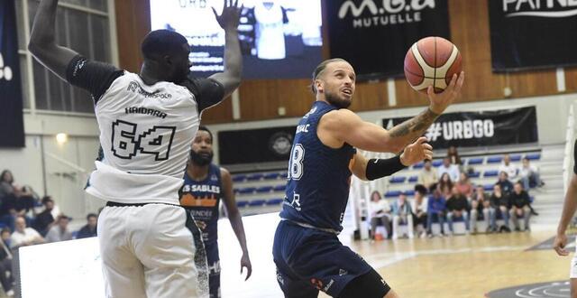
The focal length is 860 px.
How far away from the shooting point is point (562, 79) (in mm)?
24031

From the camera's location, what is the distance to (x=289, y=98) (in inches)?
1059

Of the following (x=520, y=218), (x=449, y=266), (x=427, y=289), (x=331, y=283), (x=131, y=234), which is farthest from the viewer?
(x=520, y=218)

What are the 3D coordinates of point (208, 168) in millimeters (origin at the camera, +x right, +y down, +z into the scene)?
(-621, 151, 6676)

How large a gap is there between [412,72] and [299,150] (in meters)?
0.76

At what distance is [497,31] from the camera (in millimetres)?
23969

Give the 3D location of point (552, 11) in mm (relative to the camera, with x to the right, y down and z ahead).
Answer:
(7108, -3706, 23109)

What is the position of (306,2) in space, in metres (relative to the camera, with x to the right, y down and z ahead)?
(0.36, -2.97, 17.39)

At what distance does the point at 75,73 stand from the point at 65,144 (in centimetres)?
1937

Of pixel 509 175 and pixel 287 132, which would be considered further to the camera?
pixel 287 132

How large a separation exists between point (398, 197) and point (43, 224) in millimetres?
10189

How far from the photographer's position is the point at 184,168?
388 centimetres

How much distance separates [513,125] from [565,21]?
3.10m

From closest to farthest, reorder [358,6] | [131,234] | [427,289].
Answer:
[131,234], [427,289], [358,6]

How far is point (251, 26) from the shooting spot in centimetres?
1658

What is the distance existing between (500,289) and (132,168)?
6988 mm

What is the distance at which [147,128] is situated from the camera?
3715 millimetres

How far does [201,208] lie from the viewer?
6.50 metres

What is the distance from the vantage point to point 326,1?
2497 centimetres

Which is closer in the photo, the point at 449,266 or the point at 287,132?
the point at 449,266

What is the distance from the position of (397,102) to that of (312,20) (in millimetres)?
8904

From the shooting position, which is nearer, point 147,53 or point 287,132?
point 147,53

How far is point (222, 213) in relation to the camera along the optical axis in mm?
21562
